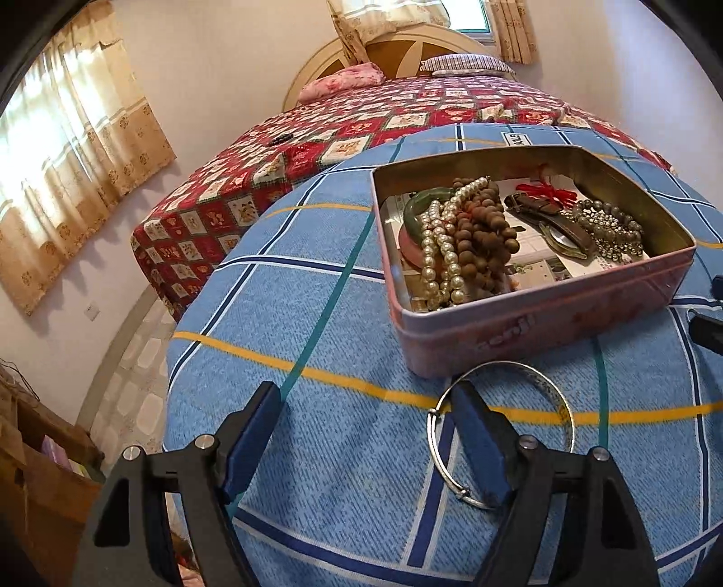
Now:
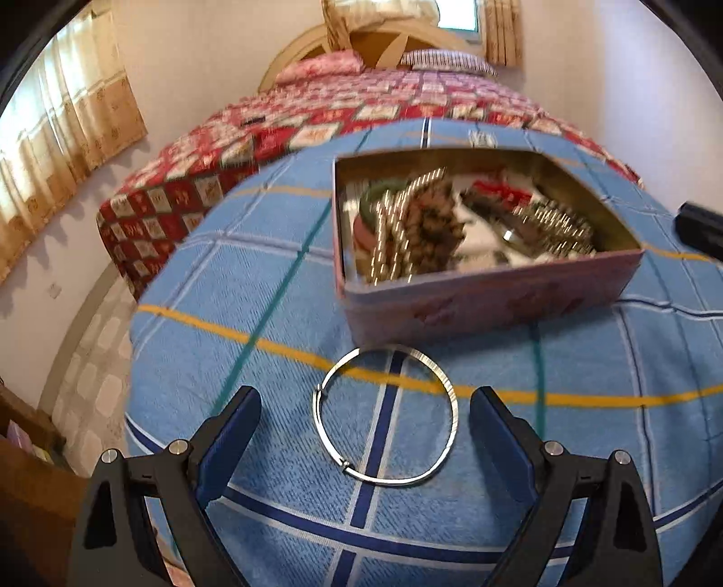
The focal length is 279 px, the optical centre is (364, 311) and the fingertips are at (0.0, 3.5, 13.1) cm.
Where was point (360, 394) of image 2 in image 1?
[418, 424]
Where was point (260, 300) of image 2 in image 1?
[304, 324]
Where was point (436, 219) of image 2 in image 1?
[487, 230]
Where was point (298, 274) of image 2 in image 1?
[343, 294]
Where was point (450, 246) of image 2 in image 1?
[504, 258]
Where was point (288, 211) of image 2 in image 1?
[326, 228]
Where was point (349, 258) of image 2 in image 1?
[398, 276]
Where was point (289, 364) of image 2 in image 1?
[338, 393]
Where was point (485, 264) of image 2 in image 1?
[541, 274]
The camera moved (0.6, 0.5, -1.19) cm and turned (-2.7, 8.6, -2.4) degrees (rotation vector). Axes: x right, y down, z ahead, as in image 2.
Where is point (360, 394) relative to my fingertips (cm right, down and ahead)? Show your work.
Same point in image 1: (418, 424)
Lens distortion: too large to triangulate
Estimated depth ≈ 12.9 cm
Right of the camera ≈ -0.2 cm
Down from the camera ≈ 4.0 cm
From the fingertips = (right, down, depth) − fingertips = (-0.2, 4.0, 12.9) − (0.0, 3.5, 13.1) = (-0.2, 0.5, -0.2) cm
Would closing now pinch that exact spot? yes
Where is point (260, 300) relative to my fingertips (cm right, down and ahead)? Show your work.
Same point in image 1: (304, 324)
Lens distortion: small
Corrected for the turn = (304, 324) rotated by (2.7, -8.6, 2.4) degrees = (258, 308)
Disparity in y = 308 − 300 = 8 px, too small to triangulate
Estimated depth ≈ 16.4 cm
Right of the camera ≈ -6.4 cm
Down from the camera ≈ -0.6 cm
From the fingertips = (right, down, depth) − fingertips = (-6.4, -0.6, 16.4) − (0.0, 3.5, 13.1) = (-6.4, -4.1, 3.3) cm
Would closing now pinch that exact spot? no
